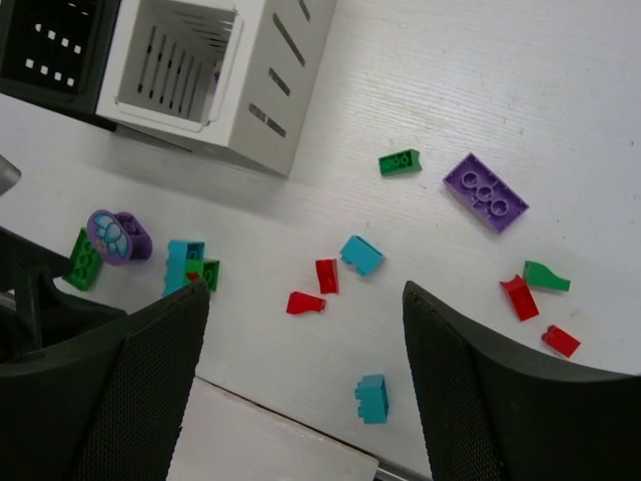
Query: Which side of the image has the glossy red plastic two-by-two brick located at x=519, y=295 in it, left or right?
Result: right
Query: Which way, left or right, should the view swing so the shot moves off the glossy red plastic two-by-two brick located at x=519, y=295 and onto the green lego located at x=87, y=261?
Result: left
